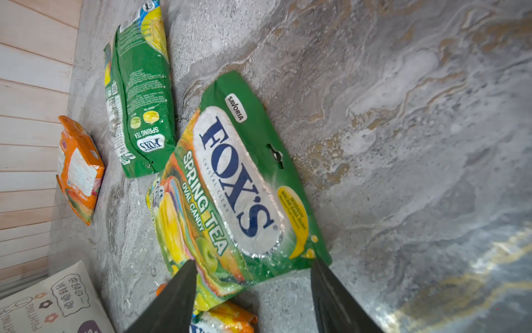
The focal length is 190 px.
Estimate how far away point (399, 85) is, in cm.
9.4
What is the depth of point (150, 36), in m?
0.18
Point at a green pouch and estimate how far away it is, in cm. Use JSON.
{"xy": [137, 68], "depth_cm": 18.9}
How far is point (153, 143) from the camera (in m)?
0.19
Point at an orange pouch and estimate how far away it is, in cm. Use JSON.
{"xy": [80, 164], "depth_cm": 30.6}
